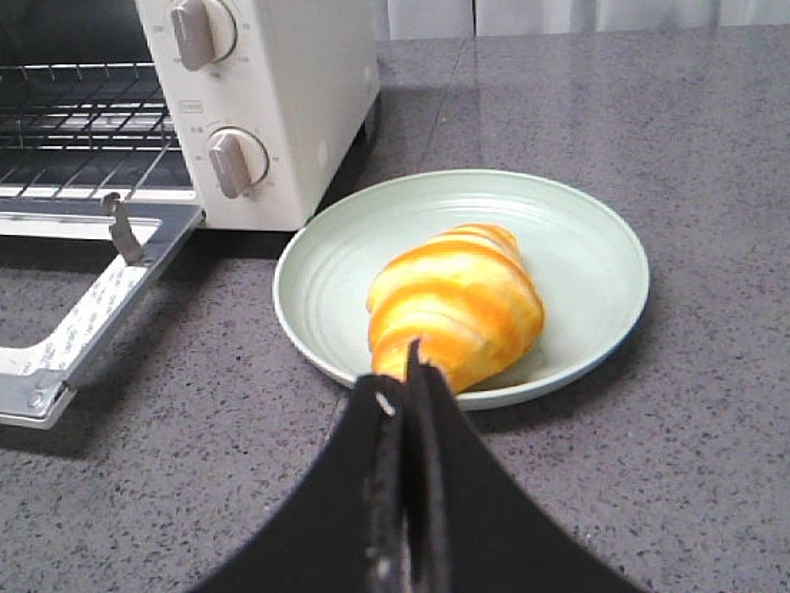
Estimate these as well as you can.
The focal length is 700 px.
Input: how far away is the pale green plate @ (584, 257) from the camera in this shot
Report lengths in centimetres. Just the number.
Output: 39.7
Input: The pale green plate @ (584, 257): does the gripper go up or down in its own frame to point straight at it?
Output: down
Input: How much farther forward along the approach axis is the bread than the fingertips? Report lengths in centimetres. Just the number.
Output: 17.6
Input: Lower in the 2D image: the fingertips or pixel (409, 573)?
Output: pixel (409, 573)
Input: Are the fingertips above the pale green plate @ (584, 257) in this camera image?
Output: no
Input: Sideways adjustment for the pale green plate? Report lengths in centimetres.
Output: right: 10.6
